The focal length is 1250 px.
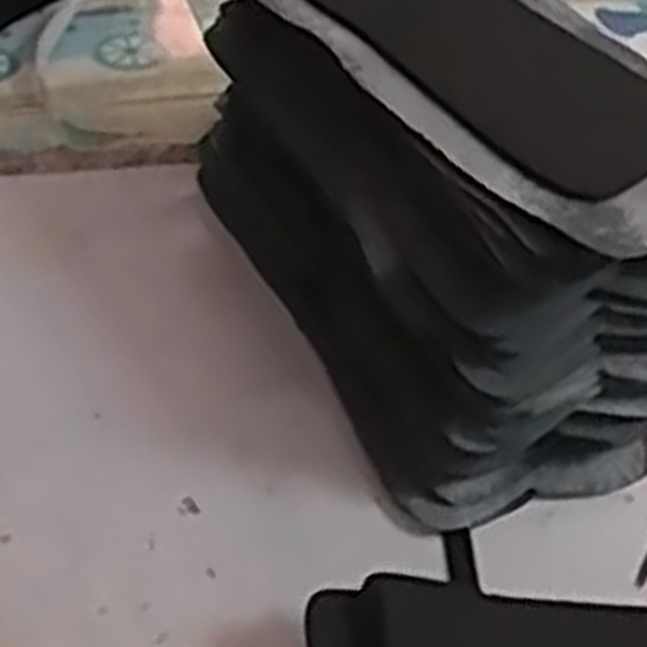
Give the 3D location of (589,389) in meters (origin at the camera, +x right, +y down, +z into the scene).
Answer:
(0.086, 0.021, 0.419)

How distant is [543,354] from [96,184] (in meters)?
0.259

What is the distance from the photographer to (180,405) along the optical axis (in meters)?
0.482

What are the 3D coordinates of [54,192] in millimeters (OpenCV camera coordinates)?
(-124, -60, 567)

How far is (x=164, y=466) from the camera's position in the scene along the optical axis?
0.456 m

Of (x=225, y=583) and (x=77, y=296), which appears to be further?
(x=77, y=296)

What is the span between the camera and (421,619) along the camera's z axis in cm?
37.7

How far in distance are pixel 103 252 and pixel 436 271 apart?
20.8 centimetres

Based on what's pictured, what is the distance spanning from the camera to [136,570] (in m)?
0.421

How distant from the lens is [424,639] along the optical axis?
370 mm

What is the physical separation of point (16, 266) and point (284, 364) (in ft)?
0.408

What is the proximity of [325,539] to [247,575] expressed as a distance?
1.19 inches

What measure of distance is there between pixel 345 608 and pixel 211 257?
0.686 feet

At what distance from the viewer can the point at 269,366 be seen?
0.502 meters

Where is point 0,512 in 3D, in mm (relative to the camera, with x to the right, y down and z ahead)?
(-111, 65, 430)

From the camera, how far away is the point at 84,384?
48.1cm

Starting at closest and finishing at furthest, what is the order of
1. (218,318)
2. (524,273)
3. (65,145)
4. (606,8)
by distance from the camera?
(524,273)
(218,318)
(65,145)
(606,8)

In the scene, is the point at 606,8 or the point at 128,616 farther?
the point at 606,8

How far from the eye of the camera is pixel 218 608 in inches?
16.46

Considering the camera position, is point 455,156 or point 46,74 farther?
point 46,74

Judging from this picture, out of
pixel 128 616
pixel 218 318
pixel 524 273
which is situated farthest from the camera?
pixel 218 318

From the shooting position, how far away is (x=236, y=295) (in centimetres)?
53.1

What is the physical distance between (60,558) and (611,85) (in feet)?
1.029
